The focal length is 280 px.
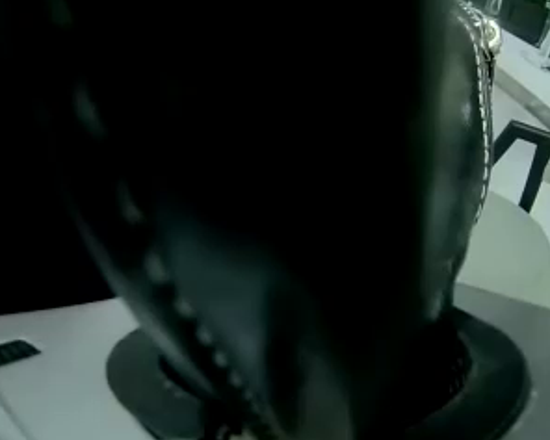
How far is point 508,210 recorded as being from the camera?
1.813 feet

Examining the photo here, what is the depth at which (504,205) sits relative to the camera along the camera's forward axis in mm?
563

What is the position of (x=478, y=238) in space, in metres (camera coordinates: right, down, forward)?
(0.422, 0.064, 0.520)

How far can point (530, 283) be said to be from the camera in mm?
448

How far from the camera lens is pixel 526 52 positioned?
0.596 metres

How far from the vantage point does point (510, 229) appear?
52.4cm

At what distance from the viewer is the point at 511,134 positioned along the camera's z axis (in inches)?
18.11

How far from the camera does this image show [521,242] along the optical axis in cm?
50.1

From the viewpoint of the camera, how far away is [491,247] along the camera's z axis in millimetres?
504

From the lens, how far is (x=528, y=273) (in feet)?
1.507
